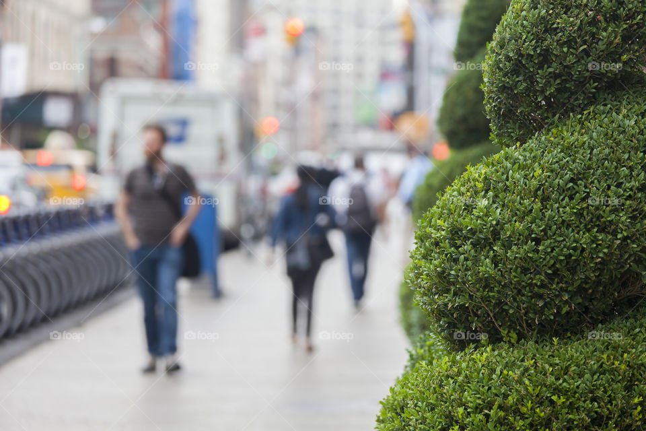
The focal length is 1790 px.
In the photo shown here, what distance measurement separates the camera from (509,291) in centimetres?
594

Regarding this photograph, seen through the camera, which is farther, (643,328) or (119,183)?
(119,183)

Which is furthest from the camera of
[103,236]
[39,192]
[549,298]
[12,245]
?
[39,192]

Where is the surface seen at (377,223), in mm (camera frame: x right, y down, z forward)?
(755, 108, 24937)

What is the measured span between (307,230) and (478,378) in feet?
40.2

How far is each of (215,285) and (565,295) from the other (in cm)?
1945

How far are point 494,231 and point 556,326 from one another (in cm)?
46

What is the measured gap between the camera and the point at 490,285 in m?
6.01

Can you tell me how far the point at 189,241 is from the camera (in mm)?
16250

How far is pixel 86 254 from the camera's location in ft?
72.0

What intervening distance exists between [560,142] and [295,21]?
27328 mm

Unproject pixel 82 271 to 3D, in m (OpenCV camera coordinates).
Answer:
(-2.86, 0.67, 21.31)

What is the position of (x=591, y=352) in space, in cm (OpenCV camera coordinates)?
(90, 46, 598)

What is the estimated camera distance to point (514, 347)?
6234mm

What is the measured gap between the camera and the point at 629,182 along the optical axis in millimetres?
5824

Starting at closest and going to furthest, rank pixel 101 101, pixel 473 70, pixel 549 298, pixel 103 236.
1. pixel 549 298
2. pixel 473 70
3. pixel 103 236
4. pixel 101 101

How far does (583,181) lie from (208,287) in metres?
21.5

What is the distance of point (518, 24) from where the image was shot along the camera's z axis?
20.9ft

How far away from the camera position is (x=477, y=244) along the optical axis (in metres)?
6.07

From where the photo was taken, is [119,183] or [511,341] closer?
[511,341]

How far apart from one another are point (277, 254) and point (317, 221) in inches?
1023

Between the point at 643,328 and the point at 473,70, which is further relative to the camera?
the point at 473,70

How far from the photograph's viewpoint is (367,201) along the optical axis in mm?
24453
